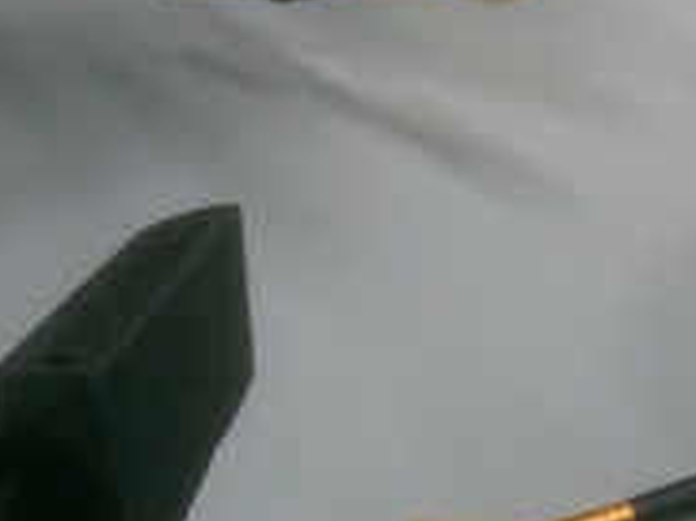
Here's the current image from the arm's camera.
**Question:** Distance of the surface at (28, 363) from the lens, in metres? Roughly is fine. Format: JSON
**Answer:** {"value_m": 0.07}

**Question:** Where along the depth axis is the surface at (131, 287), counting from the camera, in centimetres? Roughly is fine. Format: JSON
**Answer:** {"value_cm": 8}

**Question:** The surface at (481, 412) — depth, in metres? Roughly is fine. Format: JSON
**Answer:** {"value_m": 0.21}

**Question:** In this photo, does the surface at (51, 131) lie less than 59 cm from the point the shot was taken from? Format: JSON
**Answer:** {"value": true}

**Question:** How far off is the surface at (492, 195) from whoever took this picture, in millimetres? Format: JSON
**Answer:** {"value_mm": 278}

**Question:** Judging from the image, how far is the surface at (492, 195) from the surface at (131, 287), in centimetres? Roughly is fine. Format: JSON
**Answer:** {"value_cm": 21}

